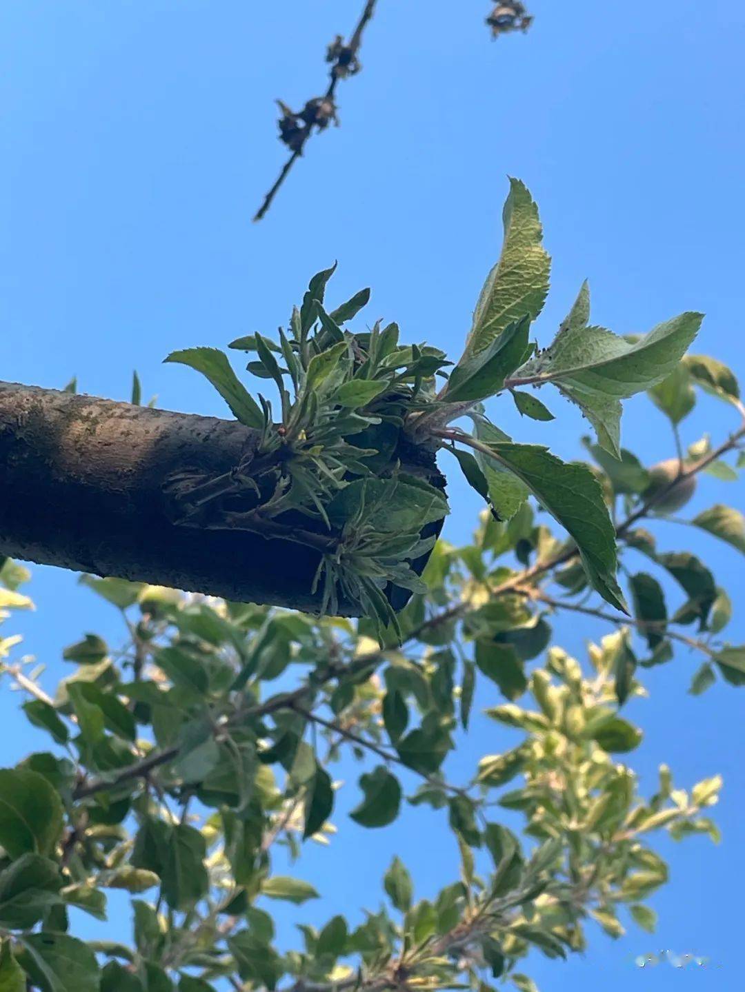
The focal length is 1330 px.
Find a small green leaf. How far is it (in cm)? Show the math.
Location: (513, 272)
Opposite edges: (475, 353), (527, 189)
Apparent size = sqrt((527 - 475)**2 + (353 - 189)**2) = 172 px
True size ~ 6.8 cm
Depth = focal length * true size / apparent size = 1330 * 6.8 / 172 = 52.6 cm
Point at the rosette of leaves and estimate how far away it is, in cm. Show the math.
Location: (416, 413)
Opposite edges: (183, 497), (694, 334)
Apparent size = sqrt((694 - 183)**2 + (497 - 334)**2) = 536 px
True size ~ 20.5 cm
Depth = focal length * true size / apparent size = 1330 * 20.5 / 536 = 50.9 cm
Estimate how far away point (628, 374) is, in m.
0.521
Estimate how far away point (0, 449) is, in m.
0.509
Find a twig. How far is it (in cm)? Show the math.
Location: (623, 621)
Opposite edges: (518, 589), (714, 651)
Apparent size = sqrt((714 - 518)**2 + (651 - 589)**2) = 206 px
True size ~ 15.6 cm
Depth = focal length * true size / apparent size = 1330 * 15.6 / 206 = 100.7 cm
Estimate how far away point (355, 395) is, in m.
0.482
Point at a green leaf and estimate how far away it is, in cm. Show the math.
Location: (614, 358)
Opposite edges: (521, 372), (697, 332)
Apparent size = sqrt((697 - 521)**2 + (372 - 332)**2) = 180 px
True size ~ 7.1 cm
Depth = focal length * true size / apparent size = 1330 * 7.1 / 180 = 52.5 cm
